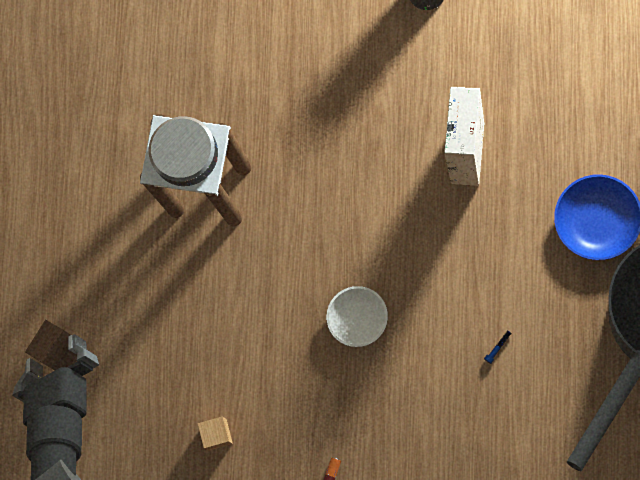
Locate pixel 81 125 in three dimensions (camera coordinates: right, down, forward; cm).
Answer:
(-33.2, -15.9, 274.7)

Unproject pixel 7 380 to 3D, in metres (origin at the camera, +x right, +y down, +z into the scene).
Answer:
(-0.425, 0.191, 2.685)

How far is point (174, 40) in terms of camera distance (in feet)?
9.044

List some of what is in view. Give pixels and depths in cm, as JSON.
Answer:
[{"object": "battery", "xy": [332, 469], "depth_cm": 259.5}, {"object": "box", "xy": [464, 136], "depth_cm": 250.3}]

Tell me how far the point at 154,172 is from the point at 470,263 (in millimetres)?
447

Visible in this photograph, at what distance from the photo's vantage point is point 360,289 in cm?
263.2

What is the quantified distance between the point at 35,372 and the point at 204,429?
23.4 centimetres

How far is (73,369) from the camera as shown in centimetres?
253.4

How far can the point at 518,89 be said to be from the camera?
105.73 inches

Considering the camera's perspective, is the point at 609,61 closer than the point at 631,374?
No

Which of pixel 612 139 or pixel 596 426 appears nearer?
pixel 596 426

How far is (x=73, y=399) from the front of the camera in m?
2.504

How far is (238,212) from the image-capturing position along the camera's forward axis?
2.660 meters

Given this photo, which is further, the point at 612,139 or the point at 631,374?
the point at 612,139

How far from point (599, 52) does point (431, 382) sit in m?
0.505

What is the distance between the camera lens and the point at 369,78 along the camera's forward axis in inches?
106.80

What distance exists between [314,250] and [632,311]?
0.433 metres

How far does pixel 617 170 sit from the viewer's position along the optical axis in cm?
264.7
